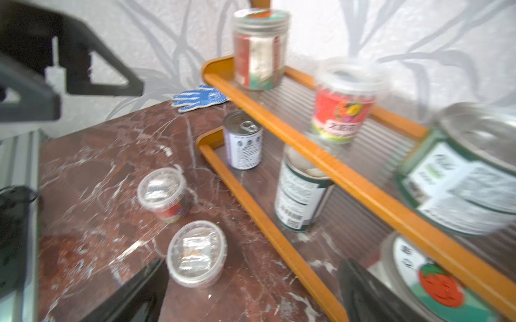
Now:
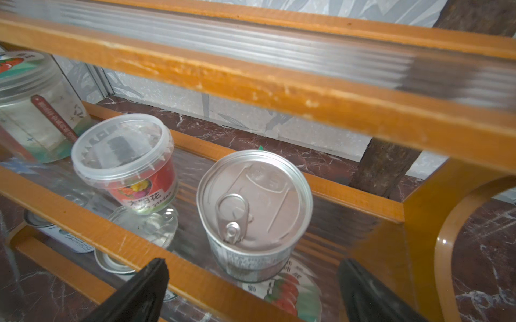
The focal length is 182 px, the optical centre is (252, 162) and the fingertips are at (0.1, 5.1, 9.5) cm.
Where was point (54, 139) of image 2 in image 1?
[267, 73]
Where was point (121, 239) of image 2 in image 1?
[316, 148]
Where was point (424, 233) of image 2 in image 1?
out of view
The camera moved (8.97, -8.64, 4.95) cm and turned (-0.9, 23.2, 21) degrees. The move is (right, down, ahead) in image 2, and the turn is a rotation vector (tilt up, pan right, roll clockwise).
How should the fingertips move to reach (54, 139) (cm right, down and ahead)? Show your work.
Same point in image 1: (267, 73)
Lens distortion: small
With the camera's turn undone = (267, 73) rotated by (0.9, -23.2, -21) degrees = (155, 76)
Shift in x = 155 - 54 = 101 px
Pixels from centre = 155 - 252 = -97 px
Depth = (focal length * move right - pixels from centre * move ahead) / shift = (182 * 8.97 - (-97) * 4.95) / 101 = (1632.54 - (-480.15)) / 101 = 2112.69 / 101 = 20.9 cm
Right of the camera ≈ -22.8 cm
Down from the camera ≈ -2.5 cm
From the fingertips = (right, down, depth) - fingertips = (-22.8, -2.5, 20.9) - (0.1, 5.1, 9.5) = (-22.9, -7.6, 11.4) cm
If I closed now, would that point be between the fingertips? no
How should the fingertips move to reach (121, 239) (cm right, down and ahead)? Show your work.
Same point in image 1: (316, 148)
Lens distortion: small
With the camera's turn undone = (316, 148) rotated by (0.9, -23.2, -21) degrees = (232, 138)
Shift in x = 232 - 121 = 111 px
Pixels from centre = 232 - 252 = -20 px
Depth = (focal length * move right - pixels from centre * move ahead) / shift = (182 * 8.97 - (-20) * 4.95) / 111 = (1632.54 - (-99)) / 111 = 1731.54 / 111 = 15.6 cm
Right of the camera ≈ -11.3 cm
Down from the camera ≈ 6.2 cm
From the fingertips = (right, down, depth) - fingertips = (-11.3, 6.2, 15.6) - (0.1, 5.1, 9.5) = (-11.4, 1.1, 6.1) cm
If I closed now, would that point be between the fingertips? no
